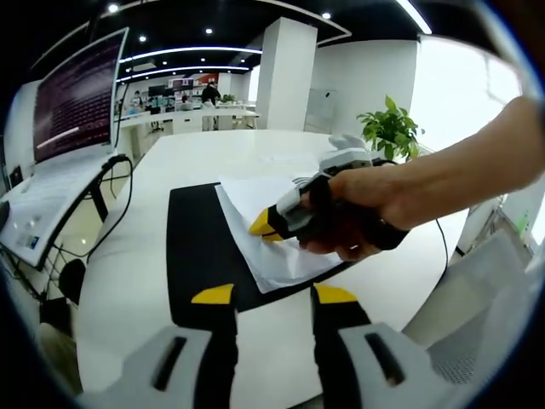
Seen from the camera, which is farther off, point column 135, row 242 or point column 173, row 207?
point column 173, row 207
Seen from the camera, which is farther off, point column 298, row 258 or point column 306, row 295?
point column 298, row 258
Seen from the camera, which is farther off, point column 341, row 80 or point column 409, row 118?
point column 341, row 80
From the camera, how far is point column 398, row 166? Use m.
0.133 m
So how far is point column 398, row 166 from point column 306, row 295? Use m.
0.183 m
